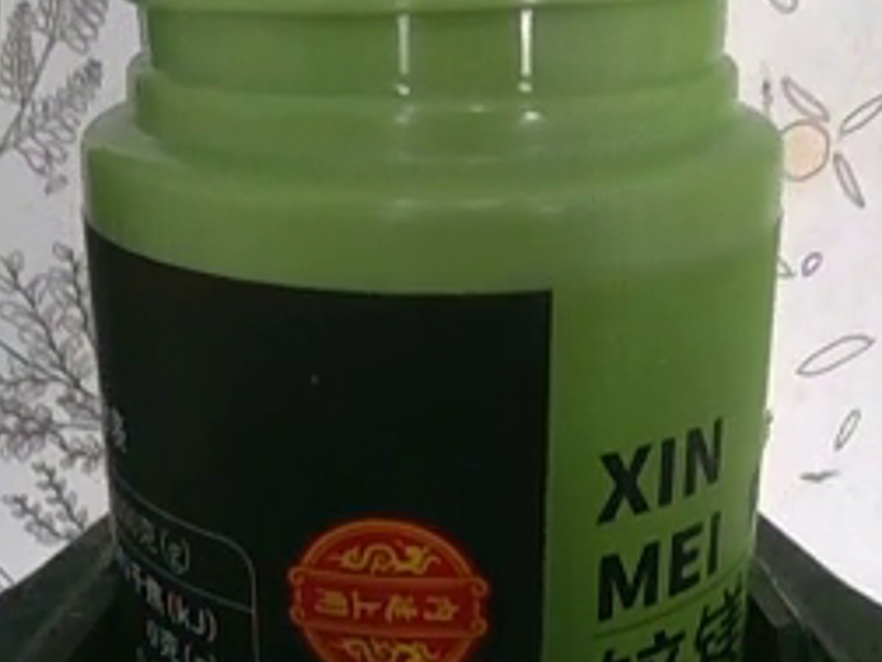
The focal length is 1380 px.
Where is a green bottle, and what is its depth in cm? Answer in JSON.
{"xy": [432, 169], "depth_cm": 7.8}
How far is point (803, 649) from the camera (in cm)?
9.6
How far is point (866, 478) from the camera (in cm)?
23.2
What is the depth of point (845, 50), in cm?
20.9
